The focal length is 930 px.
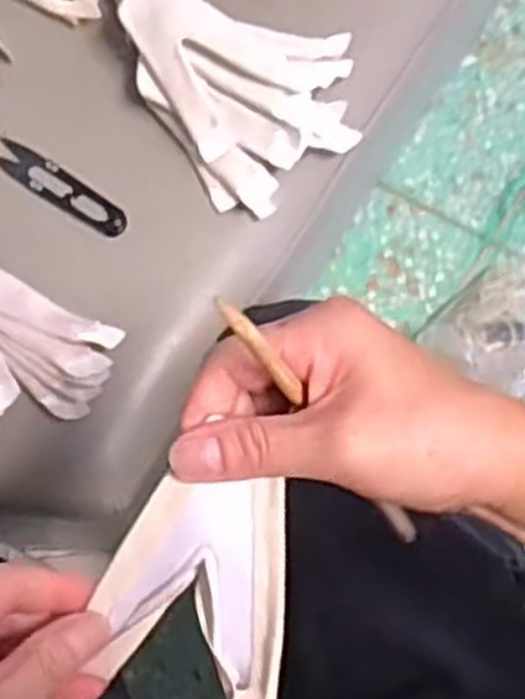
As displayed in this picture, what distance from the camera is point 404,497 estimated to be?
0.307 metres

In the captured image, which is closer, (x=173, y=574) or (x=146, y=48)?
(x=173, y=574)

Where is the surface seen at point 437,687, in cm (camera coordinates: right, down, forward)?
(8.9, 17.2, 47.3)

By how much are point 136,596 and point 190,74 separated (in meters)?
0.357

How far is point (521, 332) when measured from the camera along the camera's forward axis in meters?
0.939

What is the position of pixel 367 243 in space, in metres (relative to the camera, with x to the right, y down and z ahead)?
(0.106, -0.108, 1.005)

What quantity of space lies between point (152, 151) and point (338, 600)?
0.302m

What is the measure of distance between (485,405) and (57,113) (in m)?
0.399

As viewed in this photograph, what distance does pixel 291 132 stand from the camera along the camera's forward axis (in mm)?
593

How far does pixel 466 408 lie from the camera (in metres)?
0.310

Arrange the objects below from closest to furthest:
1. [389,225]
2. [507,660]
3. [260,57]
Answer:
1. [507,660]
2. [260,57]
3. [389,225]

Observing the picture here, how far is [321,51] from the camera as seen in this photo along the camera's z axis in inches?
24.70

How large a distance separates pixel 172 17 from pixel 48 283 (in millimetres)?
174

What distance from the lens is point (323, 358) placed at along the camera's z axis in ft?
1.027

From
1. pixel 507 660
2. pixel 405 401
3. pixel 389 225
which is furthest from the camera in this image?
pixel 389 225

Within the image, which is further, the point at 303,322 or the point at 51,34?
the point at 51,34

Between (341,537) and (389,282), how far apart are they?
0.520 meters

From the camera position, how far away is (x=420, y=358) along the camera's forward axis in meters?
0.315

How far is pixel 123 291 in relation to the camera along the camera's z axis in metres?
0.587

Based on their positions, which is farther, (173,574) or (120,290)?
(120,290)

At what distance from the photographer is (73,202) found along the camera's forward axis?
1.947 ft

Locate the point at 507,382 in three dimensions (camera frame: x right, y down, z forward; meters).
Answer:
(0.213, 0.032, 0.856)

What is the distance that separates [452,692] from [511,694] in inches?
1.09
